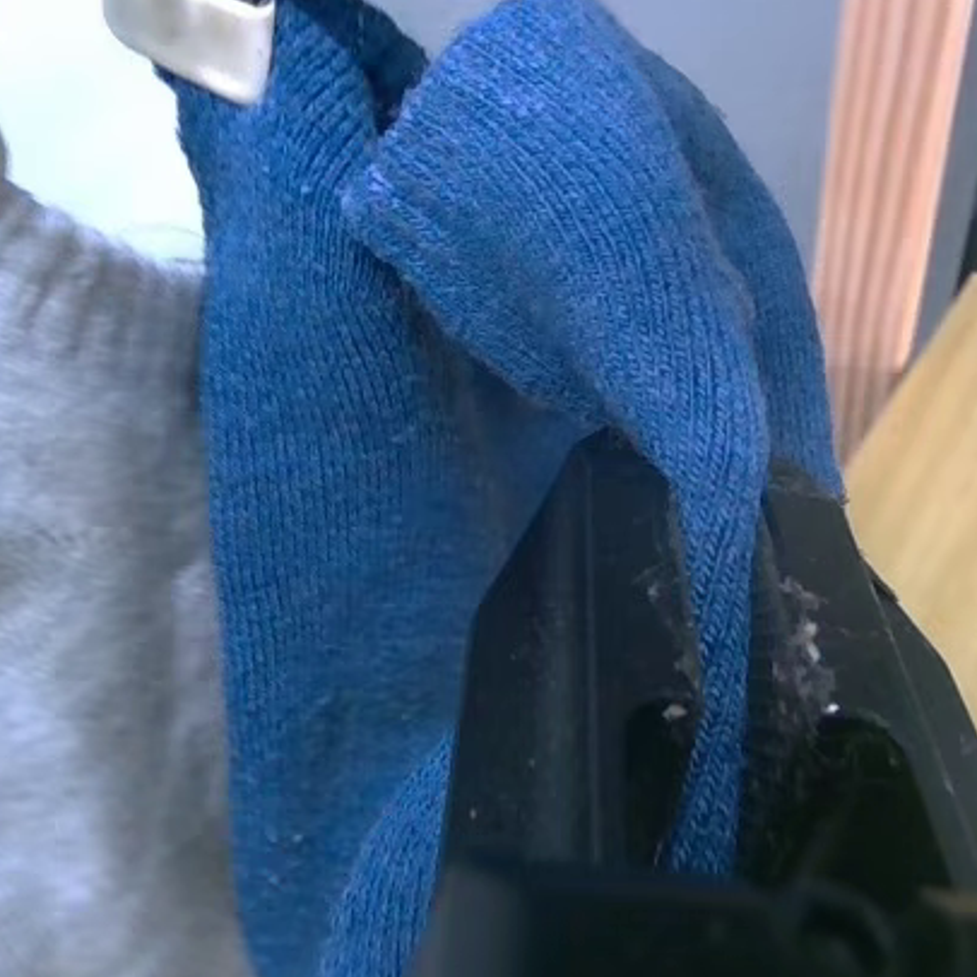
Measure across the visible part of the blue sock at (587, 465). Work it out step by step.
Actual span ≈ 6.2 cm
Endpoints: (213, 493), (830, 447)
Span in pixels = √((830 − 213)² + (493 − 447)²) = 619 px
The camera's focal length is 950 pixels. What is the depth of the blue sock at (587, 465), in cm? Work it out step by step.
Depth = focal length × actual span ÷ span in pixels = 950 × 6.2 ÷ 619 = 9.5 cm
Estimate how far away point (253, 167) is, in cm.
8.8
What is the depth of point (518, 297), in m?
0.078
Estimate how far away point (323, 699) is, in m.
0.097
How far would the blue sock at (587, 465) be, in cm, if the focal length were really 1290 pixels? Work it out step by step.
Depth = focal length × actual span ÷ span in pixels = 1290 × 6.2 ÷ 619 = 12.9 cm
